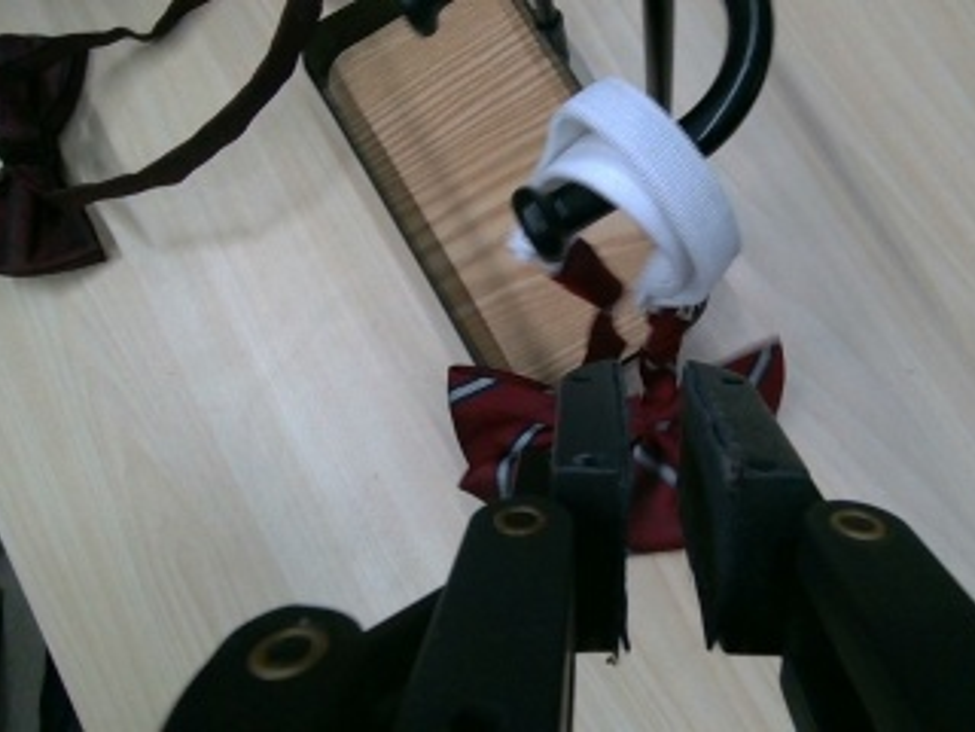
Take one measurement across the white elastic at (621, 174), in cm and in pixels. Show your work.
Physical span ≈ 4.0 cm
Edge pixels: (561, 107), (718, 282)
Apparent span = sqrt((718 - 561)^2 + (282 - 107)^2) = 235 px
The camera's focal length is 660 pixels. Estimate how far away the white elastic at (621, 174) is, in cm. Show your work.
Depth = focal length * physical span / apparent span = 660 * 4.0 / 235 = 11.2 cm
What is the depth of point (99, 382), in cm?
30.4
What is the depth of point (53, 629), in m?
0.29
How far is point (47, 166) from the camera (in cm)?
29.4
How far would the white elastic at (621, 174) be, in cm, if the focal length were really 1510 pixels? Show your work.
Depth = focal length * physical span / apparent span = 1510 * 4.0 / 235 = 25.7 cm
